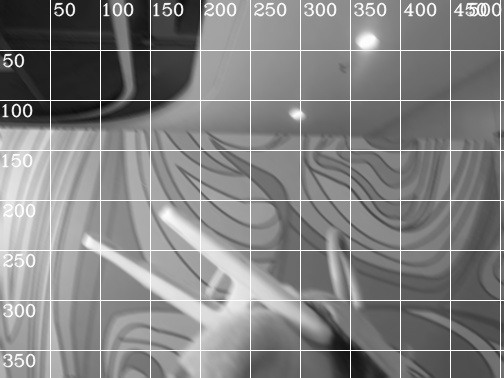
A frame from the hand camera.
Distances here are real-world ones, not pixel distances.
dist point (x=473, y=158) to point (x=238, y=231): 15.8 in
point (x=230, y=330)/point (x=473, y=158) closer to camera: point (x=230, y=330)
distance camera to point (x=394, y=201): 30.2 in
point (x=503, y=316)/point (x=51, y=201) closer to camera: point (x=51, y=201)
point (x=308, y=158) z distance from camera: 29.4 in
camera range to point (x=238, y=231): 27.9 in
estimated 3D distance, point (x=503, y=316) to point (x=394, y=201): 8.7 in
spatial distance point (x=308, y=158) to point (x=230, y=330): 26.6 in
